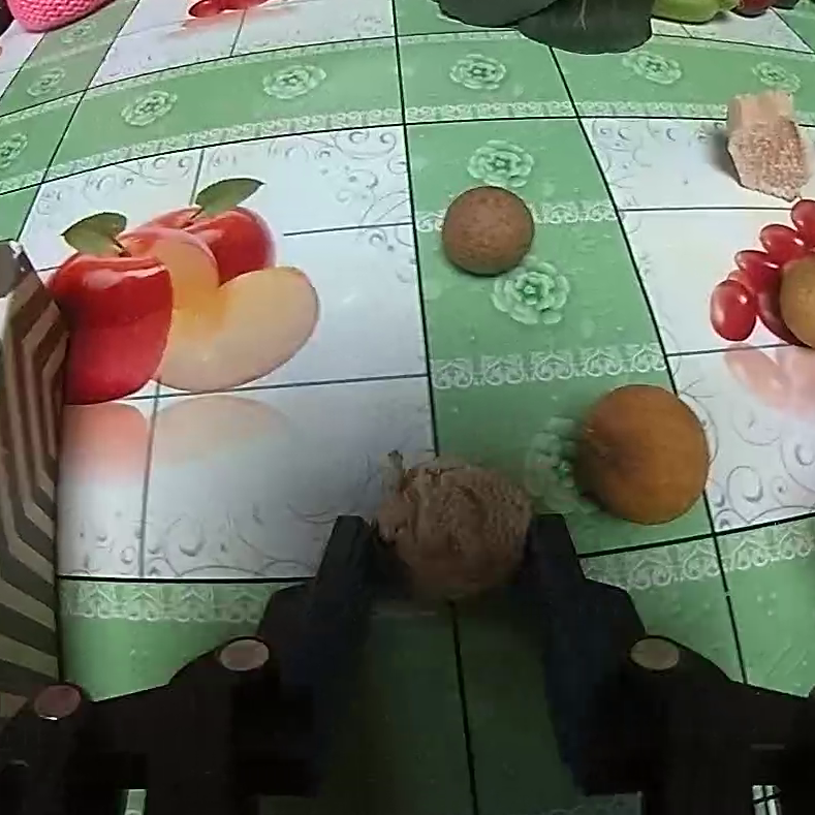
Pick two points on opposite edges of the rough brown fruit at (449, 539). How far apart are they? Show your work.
Actual size ≈ 2.7 cm
Endpoints: (436, 603), (466, 462)
Apparent size = √((466 - 436)² + (603 - 462)²) = 144 px
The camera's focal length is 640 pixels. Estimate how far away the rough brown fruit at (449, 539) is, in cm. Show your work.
Depth = focal length × actual size / apparent size = 640 × 2.7 / 144 = 12.0 cm
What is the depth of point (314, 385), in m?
0.15
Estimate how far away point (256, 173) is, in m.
0.19
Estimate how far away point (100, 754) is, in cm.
6.3
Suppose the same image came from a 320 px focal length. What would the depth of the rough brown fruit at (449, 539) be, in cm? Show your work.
Depth = focal length × actual size / apparent size = 320 × 2.7 / 144 = 6.0 cm
